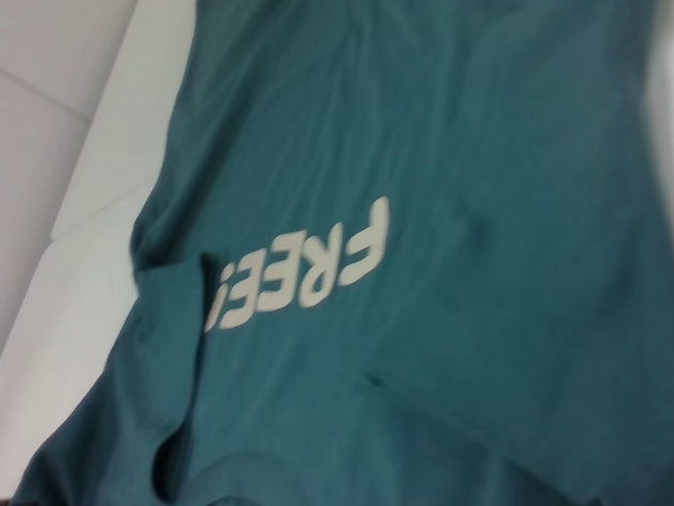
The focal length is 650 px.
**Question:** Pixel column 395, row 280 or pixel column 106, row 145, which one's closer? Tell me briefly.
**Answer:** Closer: pixel column 395, row 280

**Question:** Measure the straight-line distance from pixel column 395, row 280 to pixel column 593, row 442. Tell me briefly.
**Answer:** Estimated: 0.130 m.

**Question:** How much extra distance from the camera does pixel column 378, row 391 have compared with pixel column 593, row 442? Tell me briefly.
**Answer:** About 0.081 m.

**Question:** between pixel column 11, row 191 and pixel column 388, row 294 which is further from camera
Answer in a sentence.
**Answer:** Pixel column 11, row 191 is further.

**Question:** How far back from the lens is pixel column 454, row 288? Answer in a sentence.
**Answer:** Its depth is about 0.295 m.

